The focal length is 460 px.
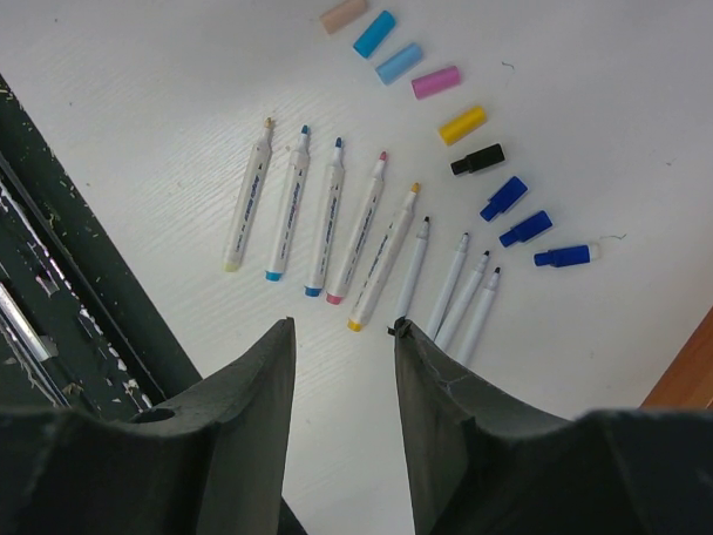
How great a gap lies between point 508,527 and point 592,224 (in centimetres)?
30.2

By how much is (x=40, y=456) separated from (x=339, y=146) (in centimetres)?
30.1

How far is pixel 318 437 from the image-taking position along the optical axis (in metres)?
0.344

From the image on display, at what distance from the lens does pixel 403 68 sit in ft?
1.009

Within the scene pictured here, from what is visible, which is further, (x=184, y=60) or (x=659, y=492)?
(x=184, y=60)

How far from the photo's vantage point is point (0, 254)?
347 mm

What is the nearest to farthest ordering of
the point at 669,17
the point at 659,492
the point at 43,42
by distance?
the point at 659,492, the point at 669,17, the point at 43,42

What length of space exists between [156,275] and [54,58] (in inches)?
6.89

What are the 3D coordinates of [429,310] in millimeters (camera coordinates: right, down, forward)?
(52, 31, 327)

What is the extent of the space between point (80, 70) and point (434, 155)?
26.5 cm

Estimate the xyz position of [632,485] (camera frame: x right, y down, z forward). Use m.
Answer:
(0.020, 0.015, 0.032)

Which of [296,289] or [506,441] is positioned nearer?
[506,441]

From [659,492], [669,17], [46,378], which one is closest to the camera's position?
[659,492]

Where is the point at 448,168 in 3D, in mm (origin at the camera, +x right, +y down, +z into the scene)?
(63, -68, 317)

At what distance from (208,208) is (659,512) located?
1.095ft

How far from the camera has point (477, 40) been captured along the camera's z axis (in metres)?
0.307

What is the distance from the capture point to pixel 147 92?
1.077ft

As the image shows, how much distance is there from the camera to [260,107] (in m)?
0.323

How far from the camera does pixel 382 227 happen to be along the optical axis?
0.323 meters

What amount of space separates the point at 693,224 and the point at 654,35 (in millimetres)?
126

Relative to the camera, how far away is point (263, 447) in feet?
0.290

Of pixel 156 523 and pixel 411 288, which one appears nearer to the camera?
pixel 156 523

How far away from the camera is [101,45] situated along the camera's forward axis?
328 millimetres
